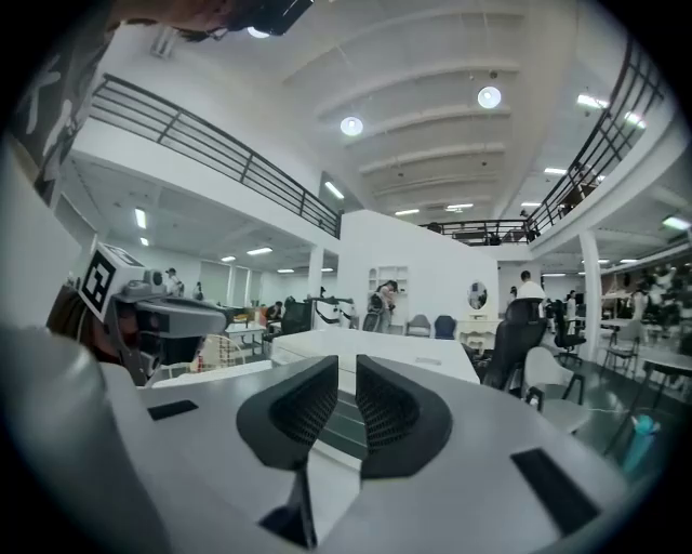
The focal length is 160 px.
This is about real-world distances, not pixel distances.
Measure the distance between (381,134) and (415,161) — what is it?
161.5 centimetres

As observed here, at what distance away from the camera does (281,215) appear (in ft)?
9.463

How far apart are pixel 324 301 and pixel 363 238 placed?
2.024 m

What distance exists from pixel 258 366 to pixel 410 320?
3.358m

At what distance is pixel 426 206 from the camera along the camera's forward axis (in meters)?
6.813

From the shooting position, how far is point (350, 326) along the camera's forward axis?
3551 mm

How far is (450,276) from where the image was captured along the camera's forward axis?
129.76 inches

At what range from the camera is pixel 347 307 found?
3709mm

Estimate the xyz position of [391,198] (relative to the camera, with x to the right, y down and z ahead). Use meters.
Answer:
(2.062, -3.558, 6.974)

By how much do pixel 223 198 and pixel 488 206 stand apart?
30.820 feet

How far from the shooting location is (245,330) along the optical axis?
2.221 metres

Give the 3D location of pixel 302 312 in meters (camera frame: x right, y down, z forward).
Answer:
(-0.883, 0.719, 3.081)

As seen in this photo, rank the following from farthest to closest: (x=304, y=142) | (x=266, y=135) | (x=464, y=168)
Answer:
(x=464, y=168) → (x=304, y=142) → (x=266, y=135)

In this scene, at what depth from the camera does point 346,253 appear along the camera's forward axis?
4.309 meters

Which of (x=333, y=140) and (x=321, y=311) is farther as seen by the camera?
(x=333, y=140)

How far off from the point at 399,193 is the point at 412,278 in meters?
4.809

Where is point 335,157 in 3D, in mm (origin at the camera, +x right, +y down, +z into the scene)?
(-364, -3710, 4453)

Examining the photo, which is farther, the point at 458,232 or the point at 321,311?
the point at 458,232

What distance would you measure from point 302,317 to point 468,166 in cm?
721.9

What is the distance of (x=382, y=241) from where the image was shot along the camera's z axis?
3987 millimetres

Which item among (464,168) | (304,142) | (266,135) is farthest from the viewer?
(464,168)

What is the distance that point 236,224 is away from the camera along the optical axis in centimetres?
297.7
